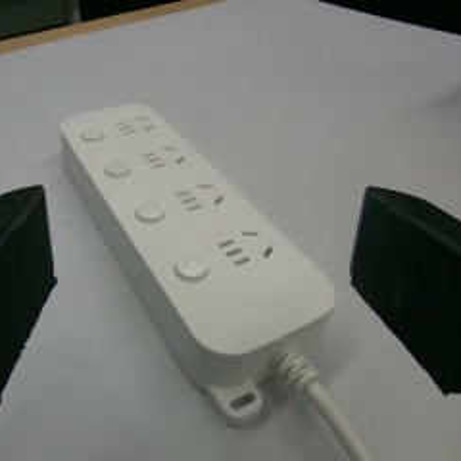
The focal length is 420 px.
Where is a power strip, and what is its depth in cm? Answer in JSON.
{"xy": [237, 294], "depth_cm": 17.4}
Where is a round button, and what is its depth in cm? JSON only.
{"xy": [191, 264], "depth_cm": 18.5}
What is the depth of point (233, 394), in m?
0.16
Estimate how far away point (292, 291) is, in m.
0.18
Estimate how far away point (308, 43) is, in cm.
49.8
